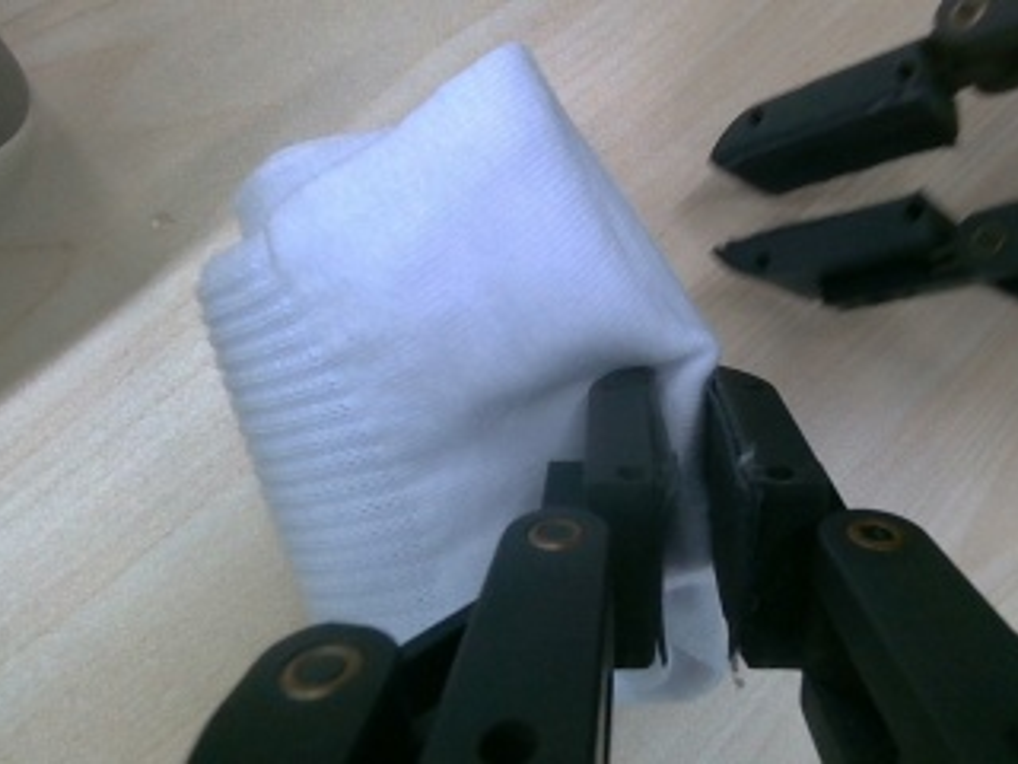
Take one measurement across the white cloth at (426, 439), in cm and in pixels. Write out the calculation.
True size: about 6.5 cm
Edges: (267, 503), (704, 328)
Size in pixels = sqrt((704 - 267)^2 + (503 - 328)^2) = 471 px
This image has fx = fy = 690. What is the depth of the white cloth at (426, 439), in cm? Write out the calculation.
Depth = focal length * true size / size in pixels = 690 * 6.5 / 471 = 9.5 cm
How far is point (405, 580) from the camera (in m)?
0.09
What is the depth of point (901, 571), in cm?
6.3
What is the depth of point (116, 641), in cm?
11.7
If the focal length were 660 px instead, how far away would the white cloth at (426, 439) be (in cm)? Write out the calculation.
Depth = focal length * true size / size in pixels = 660 * 6.5 / 471 = 9.1 cm
